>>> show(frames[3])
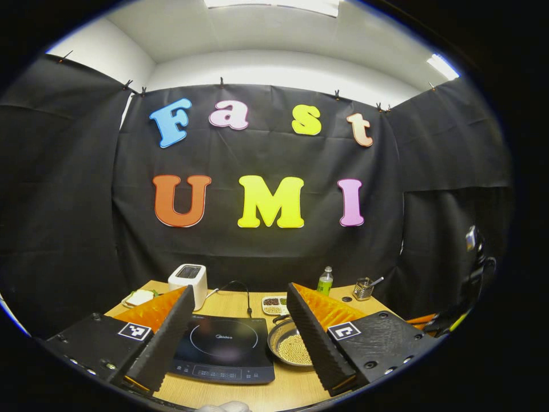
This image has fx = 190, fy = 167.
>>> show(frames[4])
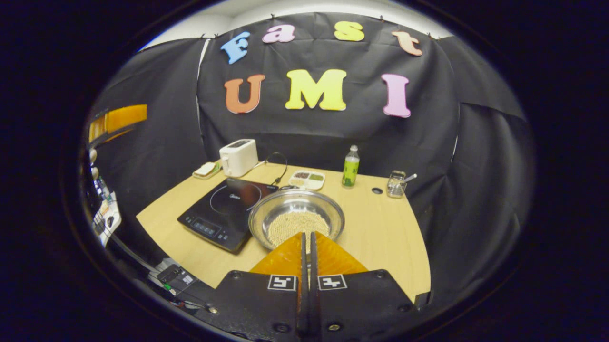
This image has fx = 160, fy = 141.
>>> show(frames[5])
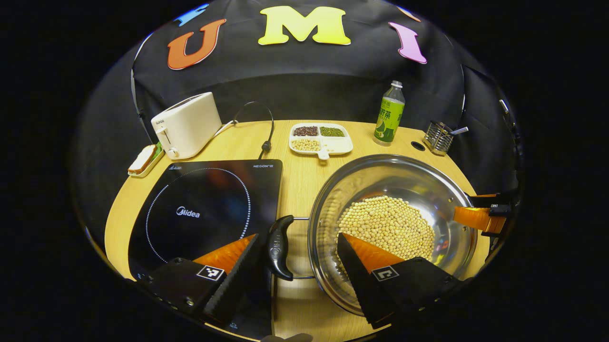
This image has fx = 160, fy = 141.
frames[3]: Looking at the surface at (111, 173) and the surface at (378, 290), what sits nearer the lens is the surface at (111, 173).
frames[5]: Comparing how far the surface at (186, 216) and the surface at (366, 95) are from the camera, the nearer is the surface at (186, 216).
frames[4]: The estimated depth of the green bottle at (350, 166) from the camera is 24.8 inches.
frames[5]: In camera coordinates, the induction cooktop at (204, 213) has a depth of 6.4 inches.
